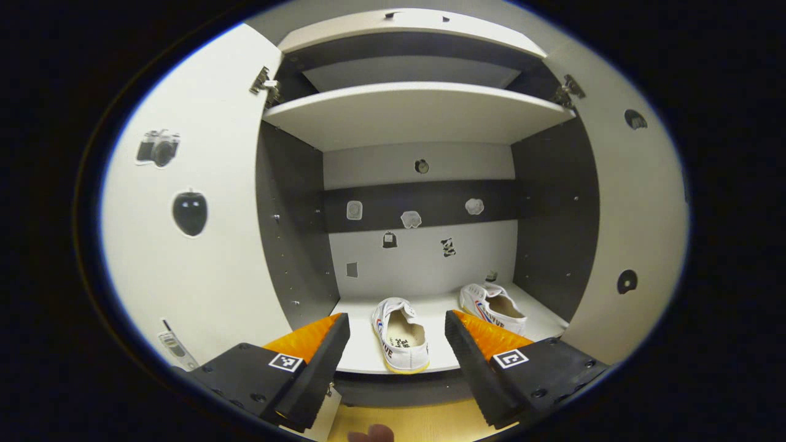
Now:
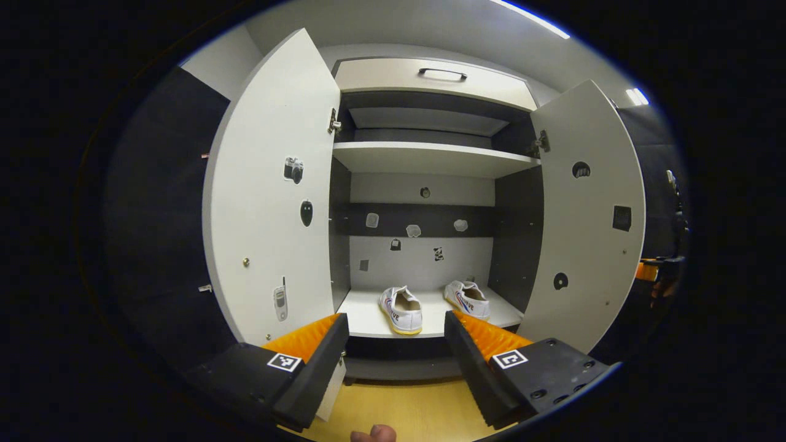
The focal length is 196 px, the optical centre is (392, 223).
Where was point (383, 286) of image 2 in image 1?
[378, 296]
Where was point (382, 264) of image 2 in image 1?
[375, 266]
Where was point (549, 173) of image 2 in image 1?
[593, 125]
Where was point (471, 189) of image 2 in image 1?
[483, 158]
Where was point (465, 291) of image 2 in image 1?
[490, 301]
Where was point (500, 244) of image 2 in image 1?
[528, 227]
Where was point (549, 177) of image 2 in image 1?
[594, 130]
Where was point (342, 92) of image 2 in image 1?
[285, 52]
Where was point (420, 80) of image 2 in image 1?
[388, 22]
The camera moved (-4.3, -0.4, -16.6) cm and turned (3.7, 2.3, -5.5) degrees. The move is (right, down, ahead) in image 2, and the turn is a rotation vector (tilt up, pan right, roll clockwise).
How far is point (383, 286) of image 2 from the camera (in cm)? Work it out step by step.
In image 1: (378, 296)
Lens distortion: too large to triangulate
Depth by eye ≈ 64.3 cm
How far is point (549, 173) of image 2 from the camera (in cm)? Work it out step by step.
In image 1: (593, 125)
Lens distortion: too large to triangulate
Depth by eye ≈ 32.1 cm
